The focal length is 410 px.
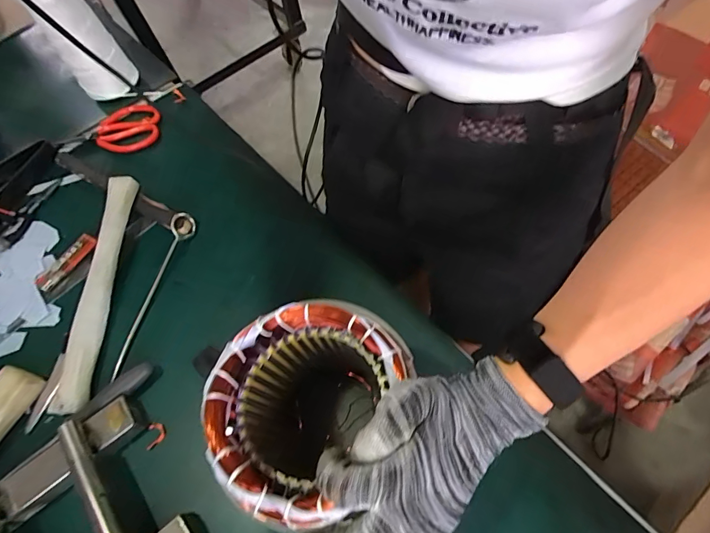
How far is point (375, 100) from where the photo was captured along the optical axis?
14.37 inches

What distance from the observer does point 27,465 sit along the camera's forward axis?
0.41m

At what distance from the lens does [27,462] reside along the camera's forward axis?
42.0cm

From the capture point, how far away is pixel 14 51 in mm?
795

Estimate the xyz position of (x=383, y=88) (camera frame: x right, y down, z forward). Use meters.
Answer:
(0.025, -0.155, 0.354)

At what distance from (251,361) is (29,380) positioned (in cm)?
31.6

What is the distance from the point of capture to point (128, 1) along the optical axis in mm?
1251

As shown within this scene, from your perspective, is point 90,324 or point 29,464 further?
point 90,324

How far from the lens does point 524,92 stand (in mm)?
283

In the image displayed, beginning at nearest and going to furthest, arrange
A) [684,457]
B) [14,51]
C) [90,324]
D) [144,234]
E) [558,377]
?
[558,377]
[90,324]
[144,234]
[14,51]
[684,457]

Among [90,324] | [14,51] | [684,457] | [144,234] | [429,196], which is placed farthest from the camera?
[684,457]

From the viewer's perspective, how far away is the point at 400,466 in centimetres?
22.9

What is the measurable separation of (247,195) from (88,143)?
0.29m

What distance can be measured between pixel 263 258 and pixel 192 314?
0.11 m

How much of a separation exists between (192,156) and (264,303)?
0.871ft

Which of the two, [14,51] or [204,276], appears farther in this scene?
[14,51]

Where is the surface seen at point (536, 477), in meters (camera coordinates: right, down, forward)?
(0.178, 0.206, 0.389)

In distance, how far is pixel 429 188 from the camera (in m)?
0.39

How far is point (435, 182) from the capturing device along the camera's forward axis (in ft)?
1.27

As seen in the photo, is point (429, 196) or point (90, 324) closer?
point (429, 196)

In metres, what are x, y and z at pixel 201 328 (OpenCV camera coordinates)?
(-0.180, 0.073, 0.483)

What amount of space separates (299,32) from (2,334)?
1.50 metres

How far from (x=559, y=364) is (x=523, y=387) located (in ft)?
0.09
